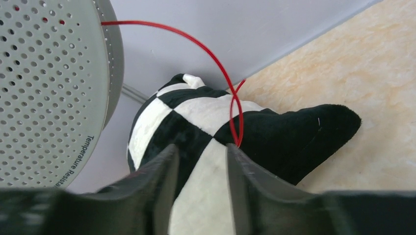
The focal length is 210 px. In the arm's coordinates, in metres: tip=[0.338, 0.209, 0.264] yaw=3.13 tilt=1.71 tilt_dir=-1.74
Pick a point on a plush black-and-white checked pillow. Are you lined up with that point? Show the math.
Plush black-and-white checked pillow: at (196, 122)
Spot straight below the gripper: (202, 147)
Gap right in the picture ≈ -0.098 m
Gap up in the picture ≈ 0.173 m
Picture right, in the arm's axes = (cos(yaw), sin(yaw)) = (cos(3.13), sin(3.13)) = (-1.000, 0.012)
Picture up, in the arm's axes = (-sin(yaw), cos(yaw)) = (-0.012, -1.000)
Move = gap right × picture right + gap up × picture up = -0.098 × (-1.000, 0.012) + 0.173 × (-0.012, -1.000) = (0.096, -0.174) m
Target = tip + move = (0.338, 0.209) + (0.096, -0.174) = (0.434, 0.035) m
Distance to move = √(0.096² + (-0.174)²) = 0.199 m
Lined up (within 0.02 m)? 0.199 ≥ 0.02, so no
